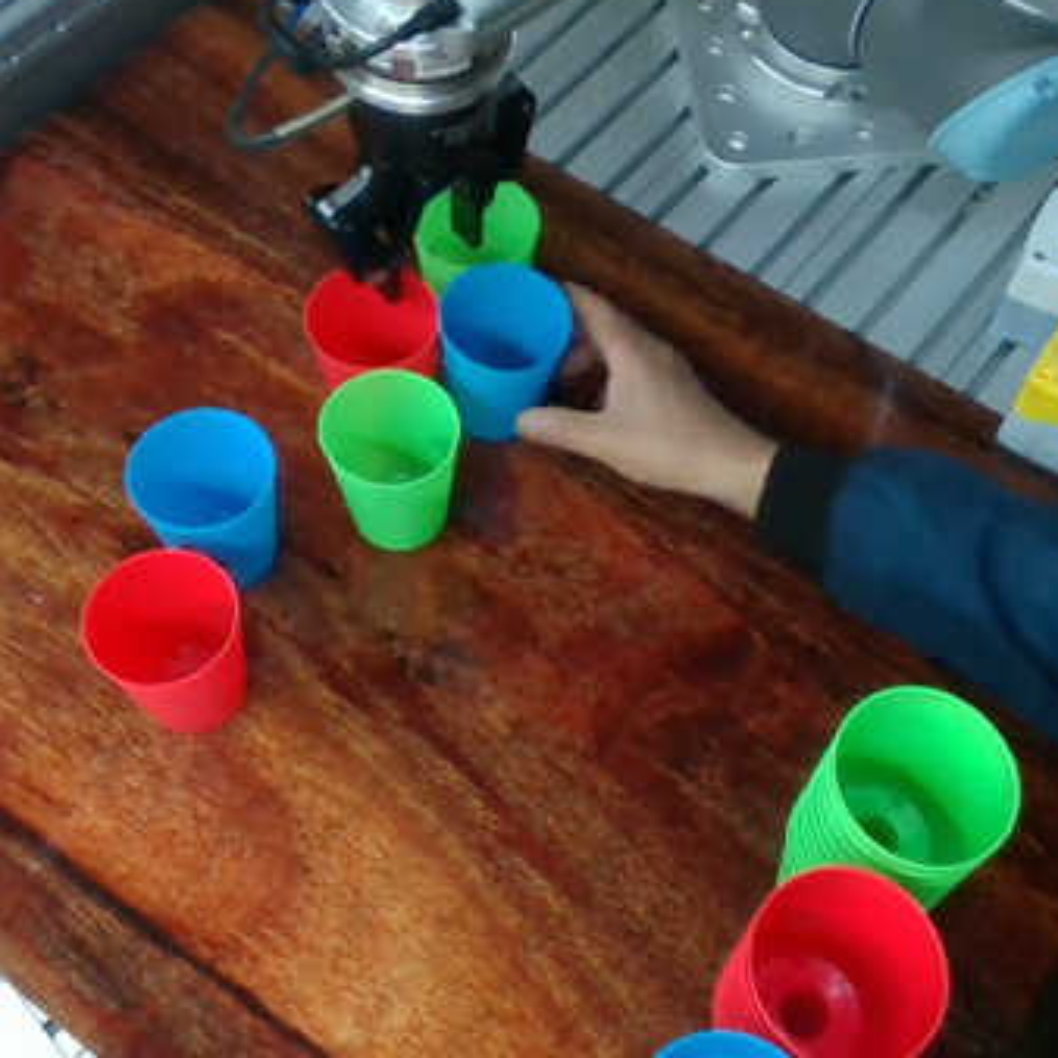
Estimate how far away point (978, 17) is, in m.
0.838
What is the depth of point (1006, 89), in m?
0.846
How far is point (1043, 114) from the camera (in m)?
0.858
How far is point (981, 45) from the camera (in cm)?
84.6
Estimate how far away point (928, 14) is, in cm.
87.2
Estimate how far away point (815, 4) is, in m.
0.947
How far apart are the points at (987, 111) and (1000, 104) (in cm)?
0.8
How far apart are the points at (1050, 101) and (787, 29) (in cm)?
21.2
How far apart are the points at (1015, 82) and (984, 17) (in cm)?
4.2
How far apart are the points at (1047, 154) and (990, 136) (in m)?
0.079
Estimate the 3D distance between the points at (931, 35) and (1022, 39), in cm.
5.9
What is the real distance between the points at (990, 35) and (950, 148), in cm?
7.5
